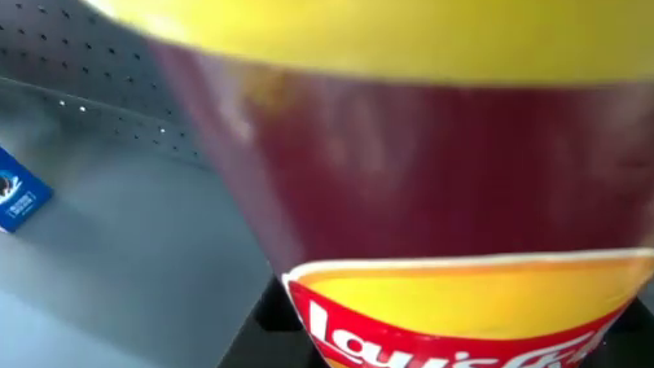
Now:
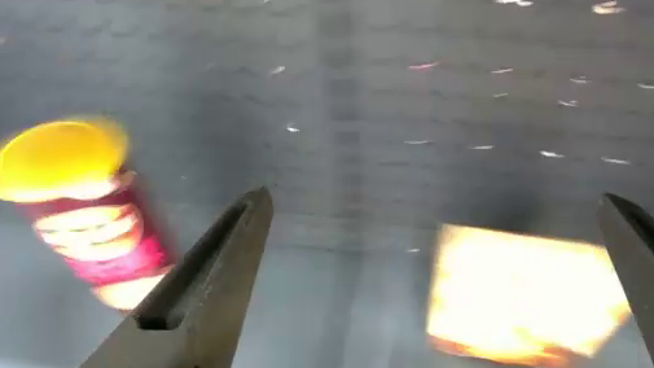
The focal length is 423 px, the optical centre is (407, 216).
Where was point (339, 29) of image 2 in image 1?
out of view
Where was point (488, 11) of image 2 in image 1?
out of view
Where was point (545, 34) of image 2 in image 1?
out of view
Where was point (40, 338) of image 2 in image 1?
[197, 320]
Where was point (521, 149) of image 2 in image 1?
out of view
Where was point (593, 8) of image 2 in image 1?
out of view
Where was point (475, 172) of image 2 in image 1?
out of view
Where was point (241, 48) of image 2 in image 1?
out of view
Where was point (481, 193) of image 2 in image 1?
out of view
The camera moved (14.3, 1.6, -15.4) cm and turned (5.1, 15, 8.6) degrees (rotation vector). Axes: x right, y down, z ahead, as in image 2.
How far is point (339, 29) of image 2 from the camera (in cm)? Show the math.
Match in image 1: out of view, so can't triangulate
Estimated depth ≈ 31.8 cm
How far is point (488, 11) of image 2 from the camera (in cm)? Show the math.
Match in image 1: out of view, so can't triangulate
Estimated depth ≈ 31.0 cm
